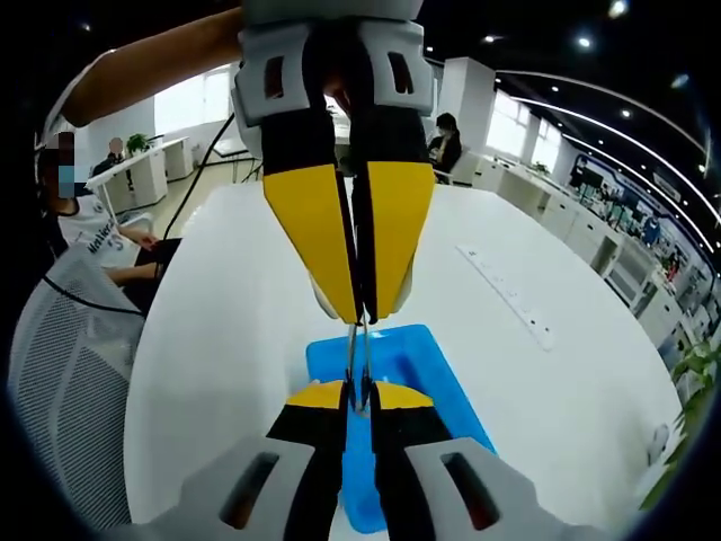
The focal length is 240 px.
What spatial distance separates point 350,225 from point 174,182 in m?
4.507

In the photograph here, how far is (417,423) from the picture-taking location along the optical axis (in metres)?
0.069

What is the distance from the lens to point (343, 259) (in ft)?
0.219

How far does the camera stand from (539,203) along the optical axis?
2283 mm

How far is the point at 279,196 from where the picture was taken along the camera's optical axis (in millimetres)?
61

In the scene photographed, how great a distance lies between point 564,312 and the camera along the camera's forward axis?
1.159 ft

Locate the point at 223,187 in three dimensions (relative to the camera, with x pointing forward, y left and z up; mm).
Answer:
(628, 444, 279)

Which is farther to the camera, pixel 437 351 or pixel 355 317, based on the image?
pixel 437 351

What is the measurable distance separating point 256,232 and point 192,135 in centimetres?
442.3

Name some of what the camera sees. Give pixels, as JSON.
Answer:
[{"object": "thin metal tweezers", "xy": [366, 347]}]

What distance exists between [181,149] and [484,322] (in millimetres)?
4357

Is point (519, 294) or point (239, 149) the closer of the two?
point (519, 294)

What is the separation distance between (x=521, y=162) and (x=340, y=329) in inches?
229.46

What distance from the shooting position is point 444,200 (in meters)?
0.728

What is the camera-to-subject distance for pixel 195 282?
0.305 meters

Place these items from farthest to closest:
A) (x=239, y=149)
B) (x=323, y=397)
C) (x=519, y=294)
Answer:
(x=239, y=149) > (x=519, y=294) > (x=323, y=397)

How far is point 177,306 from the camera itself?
264 millimetres

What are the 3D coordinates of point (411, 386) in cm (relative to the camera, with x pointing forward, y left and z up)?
(23.0, -5.1, -11.7)
